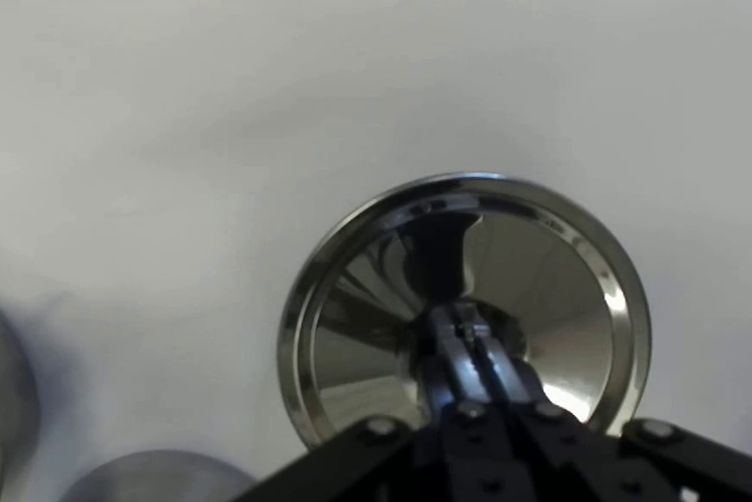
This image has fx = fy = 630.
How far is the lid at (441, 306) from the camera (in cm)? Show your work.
True size ≈ 10.3 cm
Edges: (282, 315), (645, 296)
Size in the image = √((645 − 282)² + (315 − 296)²) = 363 px
Depth = focal length × true size / size in the image = 630 × 10.3 / 363 = 17.9 cm
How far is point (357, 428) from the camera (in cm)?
12.1
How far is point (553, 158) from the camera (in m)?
0.186
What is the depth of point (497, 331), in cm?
18.1
